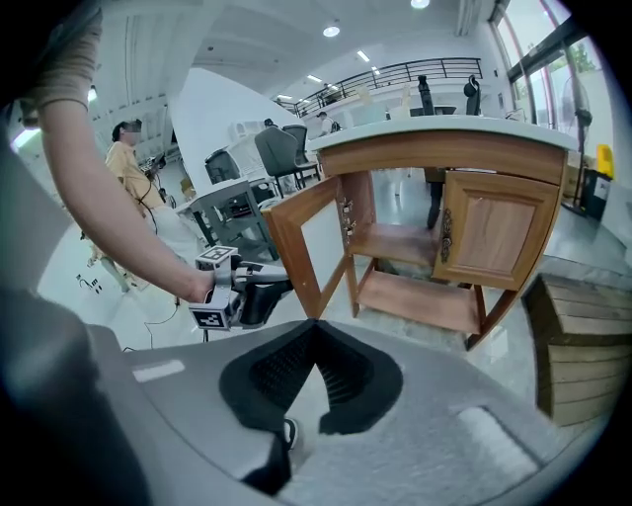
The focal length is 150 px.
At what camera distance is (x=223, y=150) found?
1546 millimetres

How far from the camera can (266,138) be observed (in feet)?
3.497

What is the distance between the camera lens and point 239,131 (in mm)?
2542

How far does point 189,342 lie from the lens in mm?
802

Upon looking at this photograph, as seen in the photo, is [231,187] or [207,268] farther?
[231,187]

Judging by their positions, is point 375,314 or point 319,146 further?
point 375,314

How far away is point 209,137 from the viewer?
81.12 inches

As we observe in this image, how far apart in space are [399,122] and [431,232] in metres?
0.410

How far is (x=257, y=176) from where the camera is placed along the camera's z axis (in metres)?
1.459

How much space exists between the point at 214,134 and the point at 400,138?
3486 mm

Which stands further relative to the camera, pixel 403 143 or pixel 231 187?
pixel 231 187

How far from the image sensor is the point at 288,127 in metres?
1.502

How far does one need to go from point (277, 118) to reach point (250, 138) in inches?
134.27

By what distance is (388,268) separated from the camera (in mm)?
914

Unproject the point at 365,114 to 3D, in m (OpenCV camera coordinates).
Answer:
(1.733, -4.669, 3.943)

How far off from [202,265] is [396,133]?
46.2 centimetres

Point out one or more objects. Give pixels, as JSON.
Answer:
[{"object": "white bench", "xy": [445, 133]}]

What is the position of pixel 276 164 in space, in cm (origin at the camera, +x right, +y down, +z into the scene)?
(-35.9, -78.1, 123.5)
